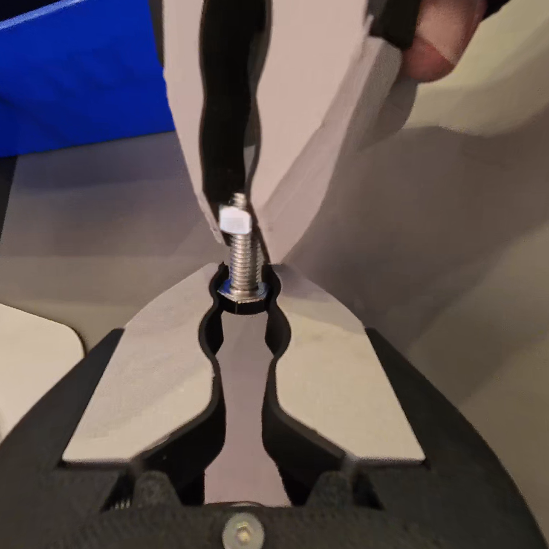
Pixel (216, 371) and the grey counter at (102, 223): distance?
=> 21 cm
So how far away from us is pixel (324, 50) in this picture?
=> 7 cm
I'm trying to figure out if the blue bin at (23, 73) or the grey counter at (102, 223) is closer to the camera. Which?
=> The blue bin
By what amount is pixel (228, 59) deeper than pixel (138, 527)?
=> 5 cm
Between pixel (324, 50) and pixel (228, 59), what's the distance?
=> 4 cm
